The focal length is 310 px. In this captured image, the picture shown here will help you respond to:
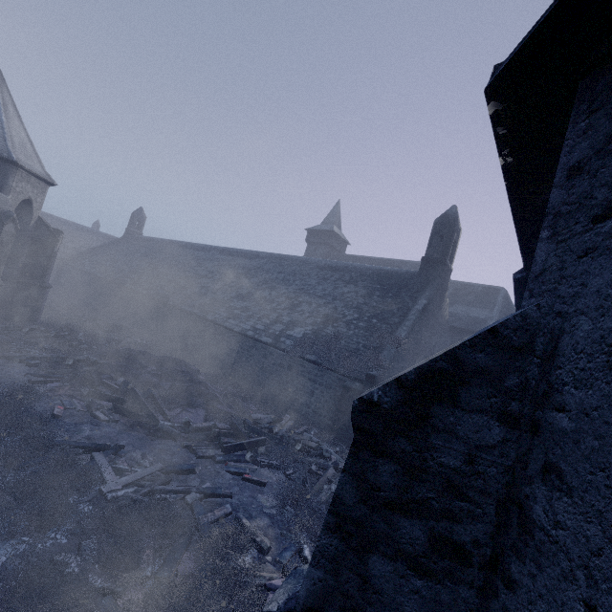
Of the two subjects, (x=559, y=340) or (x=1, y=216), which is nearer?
(x=559, y=340)

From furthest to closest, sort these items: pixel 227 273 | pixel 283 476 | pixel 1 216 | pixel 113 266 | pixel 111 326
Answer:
pixel 113 266, pixel 227 273, pixel 111 326, pixel 1 216, pixel 283 476

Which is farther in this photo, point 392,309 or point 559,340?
point 392,309

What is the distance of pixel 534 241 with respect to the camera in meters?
5.99

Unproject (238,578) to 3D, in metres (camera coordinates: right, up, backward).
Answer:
(-1.05, -4.25, -4.78)

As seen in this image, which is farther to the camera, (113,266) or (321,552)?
(113,266)

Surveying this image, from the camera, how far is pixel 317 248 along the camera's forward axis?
37562 mm

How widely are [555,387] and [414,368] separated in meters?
0.90

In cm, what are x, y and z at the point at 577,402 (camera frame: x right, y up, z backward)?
(168, -60, -190)

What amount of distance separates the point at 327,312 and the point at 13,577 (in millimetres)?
13873

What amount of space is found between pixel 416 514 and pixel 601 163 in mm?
2899

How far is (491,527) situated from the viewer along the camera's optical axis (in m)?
2.11

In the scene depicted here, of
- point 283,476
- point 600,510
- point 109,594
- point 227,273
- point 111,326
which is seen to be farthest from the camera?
point 227,273

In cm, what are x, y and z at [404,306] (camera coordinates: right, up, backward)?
(504, -2, -1558)

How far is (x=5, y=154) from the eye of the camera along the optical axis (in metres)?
13.3

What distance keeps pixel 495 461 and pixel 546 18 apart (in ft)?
10.5

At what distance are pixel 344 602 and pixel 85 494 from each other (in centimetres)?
573

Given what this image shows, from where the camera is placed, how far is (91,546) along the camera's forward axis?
482 centimetres

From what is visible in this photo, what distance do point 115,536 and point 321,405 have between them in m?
8.88

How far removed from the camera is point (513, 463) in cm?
211

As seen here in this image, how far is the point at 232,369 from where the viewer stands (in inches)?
657

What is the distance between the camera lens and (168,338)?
21016mm

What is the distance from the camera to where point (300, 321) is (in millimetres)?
16328
